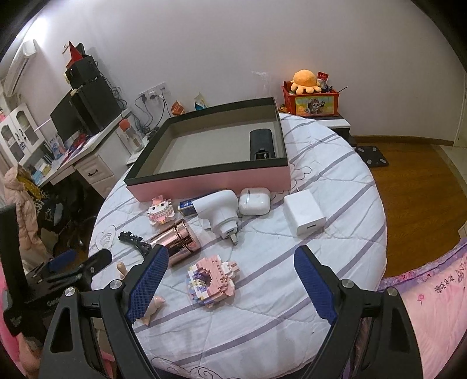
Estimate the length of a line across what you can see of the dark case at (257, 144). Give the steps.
Real size ~ 4.3 cm
Endpoints: (249, 145), (273, 143)
Size in pixels = sqrt((273 - 249)**2 + (145 - 143)**2) = 24 px
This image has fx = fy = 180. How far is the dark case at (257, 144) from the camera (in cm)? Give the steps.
Depth = focal length * real size / size in pixels = 180 * 4.3 / 24 = 32.2 cm
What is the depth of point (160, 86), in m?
1.03
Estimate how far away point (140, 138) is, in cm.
112.9
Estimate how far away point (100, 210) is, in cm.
35.7
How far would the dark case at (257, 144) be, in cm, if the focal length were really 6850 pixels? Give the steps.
Depth = focal length * real size / size in pixels = 6850 * 4.3 / 24 = 1227.3 cm
